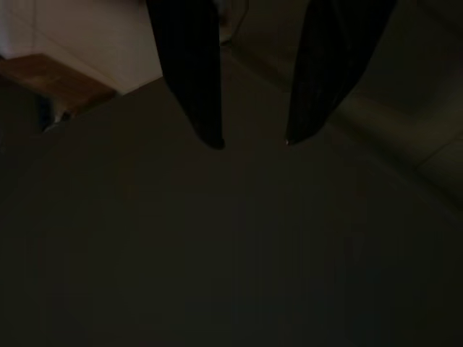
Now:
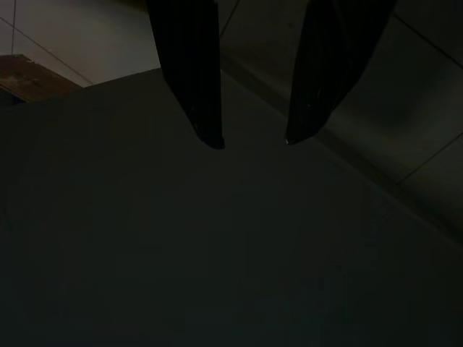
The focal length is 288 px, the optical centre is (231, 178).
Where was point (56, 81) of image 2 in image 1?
[76, 78]
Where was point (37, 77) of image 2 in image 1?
[59, 76]
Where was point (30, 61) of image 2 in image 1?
[51, 59]
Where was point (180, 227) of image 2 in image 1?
[226, 222]
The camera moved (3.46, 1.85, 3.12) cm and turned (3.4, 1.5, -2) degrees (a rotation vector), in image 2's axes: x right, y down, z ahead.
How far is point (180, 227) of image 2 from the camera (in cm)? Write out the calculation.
Match in image 1: (226, 222)
Lens distortion: small
Corrected for the turn = (226, 222) rotated by (-3.4, -1.5, 2) degrees = (217, 239)
Parallax in x = 217 - 180 = 37 px
Pixels from centre = 217 - 231 = -14 px
Depth = (focal length * move right - pixels from centre * move ahead) / parallax = (288 * 3.46 - (-14) * 3.12) / 37 = (996.48 - (-43.68)) / 37 = 1040.16 / 37 = 28.1 cm
